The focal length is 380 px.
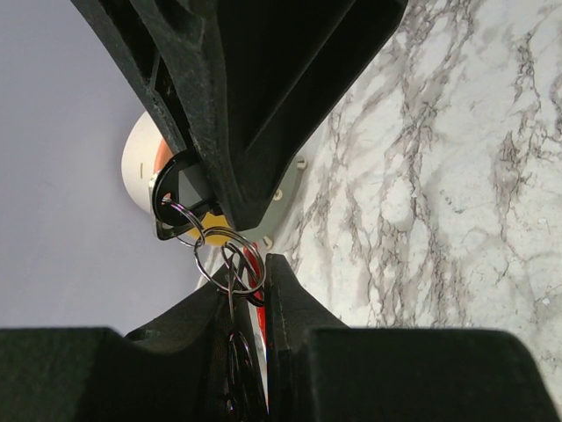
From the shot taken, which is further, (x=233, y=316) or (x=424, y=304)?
(x=424, y=304)

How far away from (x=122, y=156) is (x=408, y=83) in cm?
48.6

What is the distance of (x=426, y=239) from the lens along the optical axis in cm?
46.9

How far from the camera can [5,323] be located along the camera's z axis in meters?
0.54

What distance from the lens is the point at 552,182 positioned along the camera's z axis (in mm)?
398

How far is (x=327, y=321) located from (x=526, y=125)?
46.6cm

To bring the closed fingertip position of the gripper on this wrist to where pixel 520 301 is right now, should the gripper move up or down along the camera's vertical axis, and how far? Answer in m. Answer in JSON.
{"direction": "down", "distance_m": 0.069}

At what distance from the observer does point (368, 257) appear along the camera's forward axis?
1.692 feet

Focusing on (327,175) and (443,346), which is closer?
(443,346)

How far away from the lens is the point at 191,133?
0.10 meters

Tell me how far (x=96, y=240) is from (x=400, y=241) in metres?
0.48

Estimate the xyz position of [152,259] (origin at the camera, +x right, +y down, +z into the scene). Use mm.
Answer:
(-239, 91, 700)

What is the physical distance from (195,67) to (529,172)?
17.83 inches

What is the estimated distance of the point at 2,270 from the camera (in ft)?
1.75

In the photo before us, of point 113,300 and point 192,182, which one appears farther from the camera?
point 113,300

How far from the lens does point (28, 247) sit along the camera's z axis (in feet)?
1.82

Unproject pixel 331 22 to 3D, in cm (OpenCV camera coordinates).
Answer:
(1.1, -4.2, 8.5)

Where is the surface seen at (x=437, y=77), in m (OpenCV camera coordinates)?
(0.226, -0.192, 0.554)

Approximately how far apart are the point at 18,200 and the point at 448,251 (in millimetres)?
592

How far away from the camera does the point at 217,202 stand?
11.4 cm

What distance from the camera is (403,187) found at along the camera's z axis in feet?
1.71

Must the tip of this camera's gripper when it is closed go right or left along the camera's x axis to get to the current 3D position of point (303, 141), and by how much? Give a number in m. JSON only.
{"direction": "right", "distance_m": 0.017}

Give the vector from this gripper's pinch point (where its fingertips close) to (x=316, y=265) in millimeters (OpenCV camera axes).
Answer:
(63, 62, 422)

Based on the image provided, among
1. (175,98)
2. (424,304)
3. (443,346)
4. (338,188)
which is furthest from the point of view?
(338,188)

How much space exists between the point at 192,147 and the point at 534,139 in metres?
0.45

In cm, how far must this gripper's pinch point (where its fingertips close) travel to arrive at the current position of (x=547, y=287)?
34.8

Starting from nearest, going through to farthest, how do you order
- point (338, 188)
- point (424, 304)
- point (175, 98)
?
point (175, 98) → point (424, 304) → point (338, 188)
